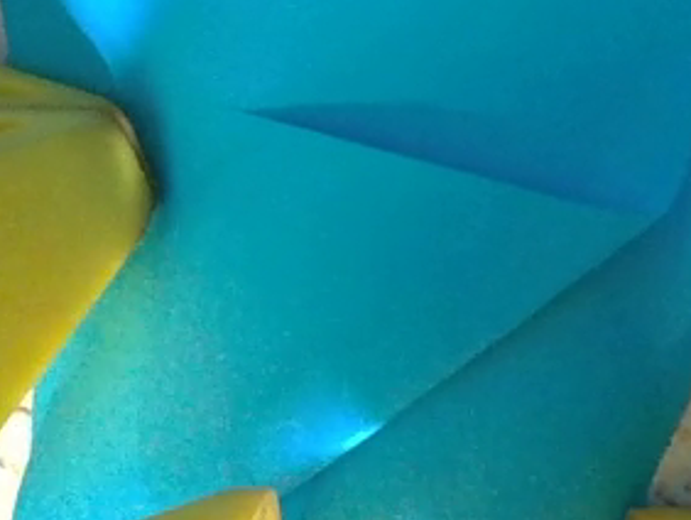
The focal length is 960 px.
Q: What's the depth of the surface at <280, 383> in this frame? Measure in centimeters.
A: 11.2 cm
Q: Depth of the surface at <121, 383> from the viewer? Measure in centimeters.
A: 13.0 cm
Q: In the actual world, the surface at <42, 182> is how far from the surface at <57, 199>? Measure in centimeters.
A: 0.3 cm
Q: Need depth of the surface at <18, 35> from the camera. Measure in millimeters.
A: 129 mm
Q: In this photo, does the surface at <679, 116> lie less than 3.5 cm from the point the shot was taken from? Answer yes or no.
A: no
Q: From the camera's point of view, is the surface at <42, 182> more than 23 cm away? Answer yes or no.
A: no
